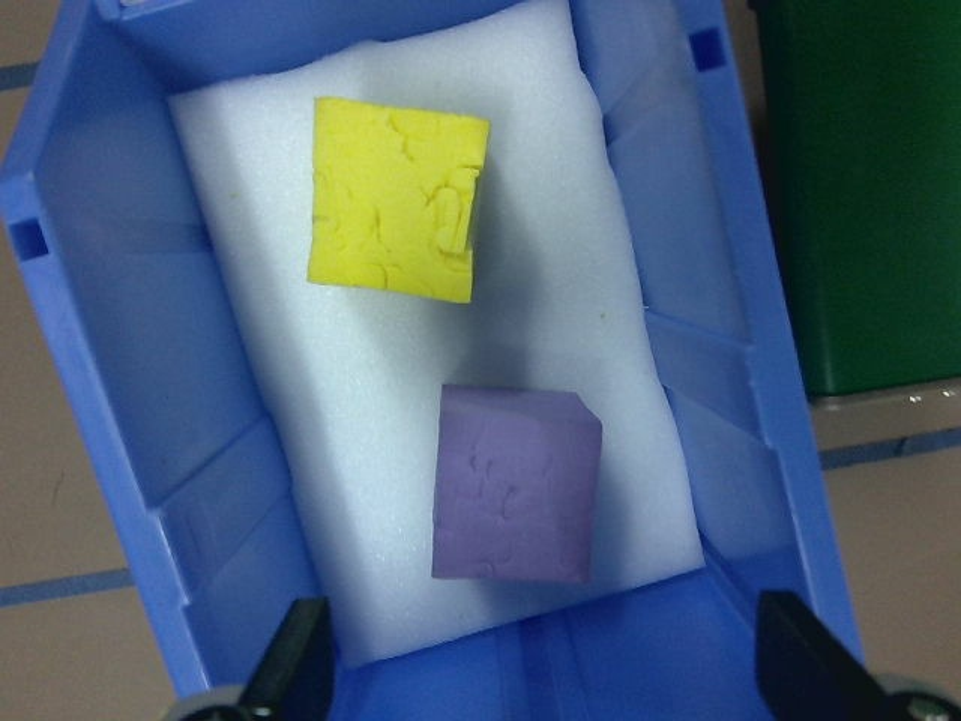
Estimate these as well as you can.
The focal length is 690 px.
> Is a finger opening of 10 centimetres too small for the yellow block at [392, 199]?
No
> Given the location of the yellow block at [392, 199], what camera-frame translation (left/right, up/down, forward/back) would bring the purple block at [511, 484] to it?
Left: 4.0 centimetres; up: 9.6 centimetres; back: 0.7 centimetres
